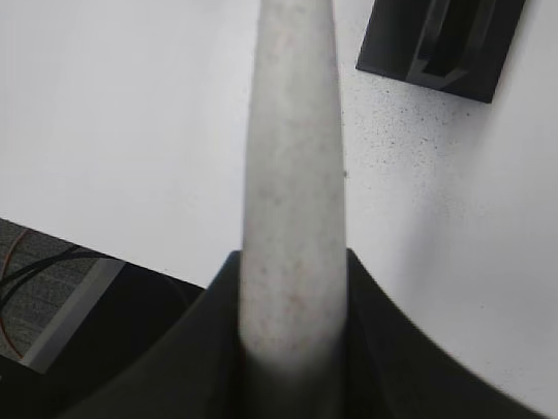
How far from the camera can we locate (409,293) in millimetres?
308

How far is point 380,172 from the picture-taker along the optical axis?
11.78 inches

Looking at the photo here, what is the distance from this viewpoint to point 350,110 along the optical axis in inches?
11.71

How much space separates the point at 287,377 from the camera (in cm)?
8.2

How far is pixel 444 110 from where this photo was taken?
11.24 inches

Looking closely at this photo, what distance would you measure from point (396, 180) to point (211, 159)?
4.55 inches

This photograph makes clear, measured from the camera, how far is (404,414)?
0.200 ft

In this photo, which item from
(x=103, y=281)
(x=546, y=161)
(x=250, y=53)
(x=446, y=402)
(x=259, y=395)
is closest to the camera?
(x=446, y=402)

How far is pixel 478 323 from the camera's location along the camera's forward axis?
30.2 cm

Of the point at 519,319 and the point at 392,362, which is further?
the point at 519,319

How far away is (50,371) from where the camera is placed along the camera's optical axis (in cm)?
59.2

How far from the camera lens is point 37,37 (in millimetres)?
332

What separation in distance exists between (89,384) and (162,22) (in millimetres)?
421

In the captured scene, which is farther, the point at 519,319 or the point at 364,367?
the point at 519,319

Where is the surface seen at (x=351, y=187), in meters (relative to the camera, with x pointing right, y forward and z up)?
(0.044, 0.305, 0.013)

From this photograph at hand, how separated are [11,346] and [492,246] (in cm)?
129.2

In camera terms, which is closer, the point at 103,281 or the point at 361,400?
the point at 361,400

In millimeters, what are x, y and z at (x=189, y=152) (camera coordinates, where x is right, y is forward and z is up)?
(-57, 323, 36)

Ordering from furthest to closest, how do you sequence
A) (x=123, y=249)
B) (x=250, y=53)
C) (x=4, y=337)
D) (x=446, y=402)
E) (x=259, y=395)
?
(x=4, y=337), (x=123, y=249), (x=250, y=53), (x=259, y=395), (x=446, y=402)

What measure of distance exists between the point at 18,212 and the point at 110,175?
7.5 centimetres

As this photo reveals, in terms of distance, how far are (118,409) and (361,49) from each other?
0.26 m

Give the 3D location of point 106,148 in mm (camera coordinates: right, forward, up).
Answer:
(-112, 335, 40)
